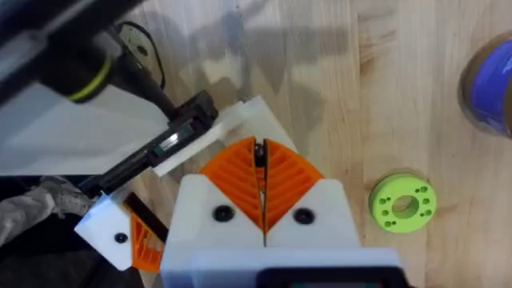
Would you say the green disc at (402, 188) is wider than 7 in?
no

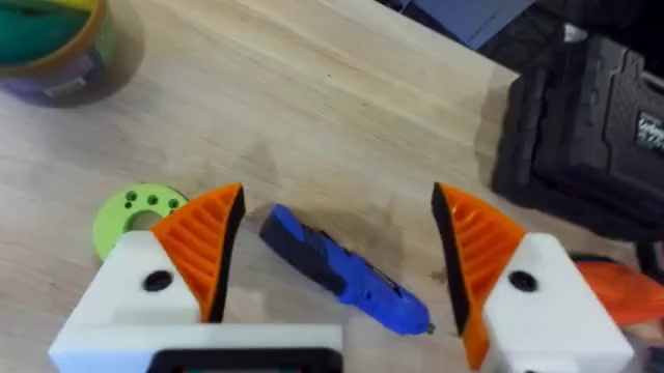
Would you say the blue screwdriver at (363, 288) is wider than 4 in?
no

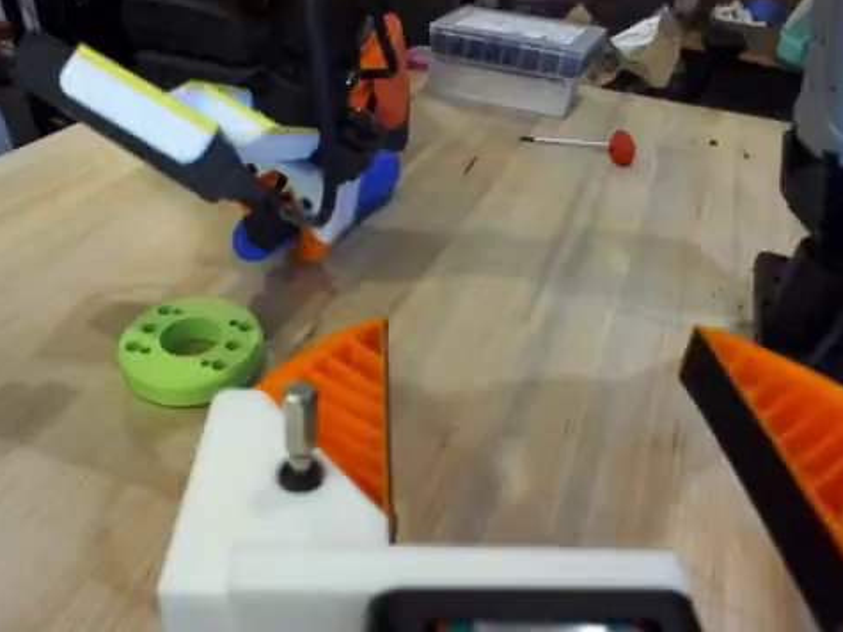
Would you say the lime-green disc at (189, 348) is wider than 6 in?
no

